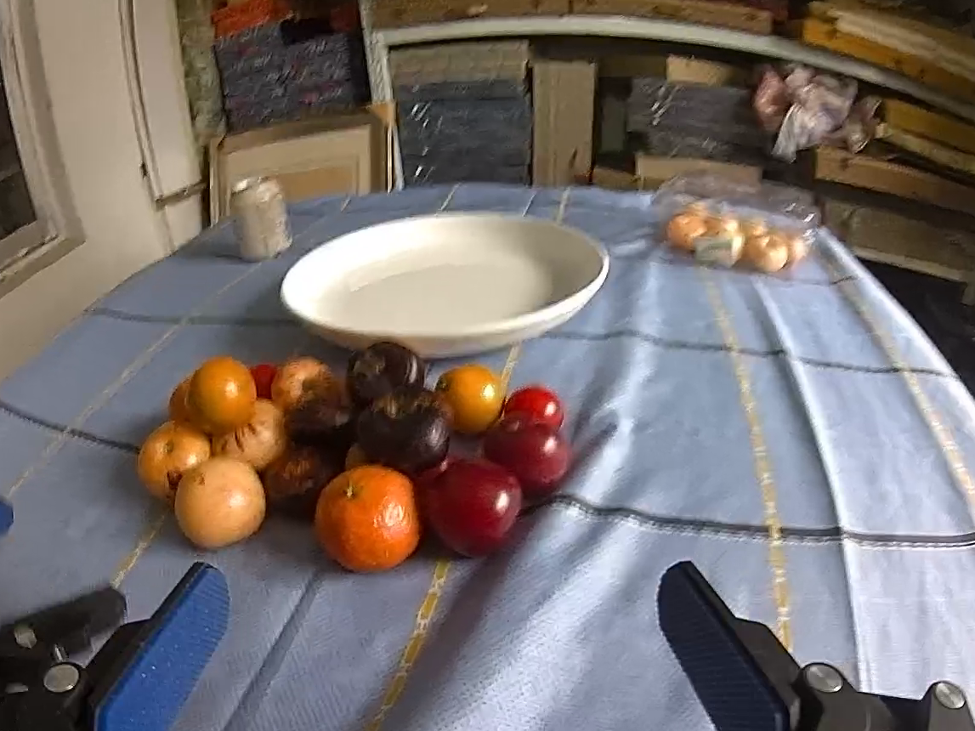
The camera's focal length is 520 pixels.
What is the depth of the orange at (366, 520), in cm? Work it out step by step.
True size ≈ 4.3 cm
Edge pixels: (357, 468), (375, 571)
Apparent size = √((375 − 357)² + (571 − 468)²) = 105 px
Distance from the camera = focal length × true size / apparent size = 520 × 4.3 / 105 = 21.3 cm
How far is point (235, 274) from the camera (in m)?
0.53
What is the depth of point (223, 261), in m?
0.57
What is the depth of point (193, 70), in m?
1.30
